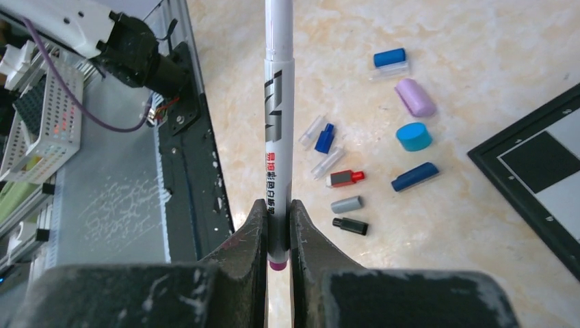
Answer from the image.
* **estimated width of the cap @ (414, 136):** 2.4 cm
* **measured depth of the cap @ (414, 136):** 25.8 cm
